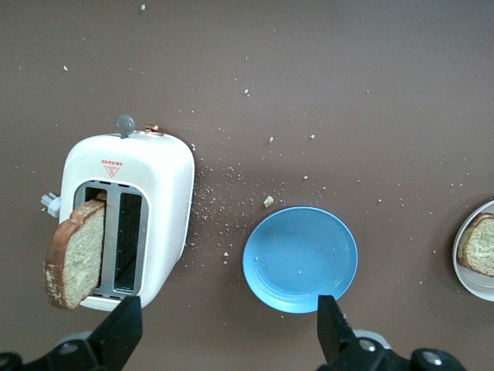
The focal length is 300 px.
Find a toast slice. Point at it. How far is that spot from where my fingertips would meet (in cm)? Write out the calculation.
Where the fingertips would meet: pixel (230, 302), depth ≈ 16.4 cm
Toast slice: pixel (76, 255), depth ≈ 31.0 cm
Ahead = object depth - fingertip depth = 31.0 - 16.4 = 14.6 cm
Right of the fingertips ≈ -17.1 cm
Down from the fingertips ≈ 0.7 cm
Total distance = √(ahead² + right² + down²) = √(14.6² + (-17.1)² + 0.7²) = 22.5 cm
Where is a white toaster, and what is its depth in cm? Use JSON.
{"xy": [167, 182], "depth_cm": 35.4}
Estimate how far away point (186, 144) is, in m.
0.478
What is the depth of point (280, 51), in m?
0.465
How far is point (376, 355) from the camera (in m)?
0.098
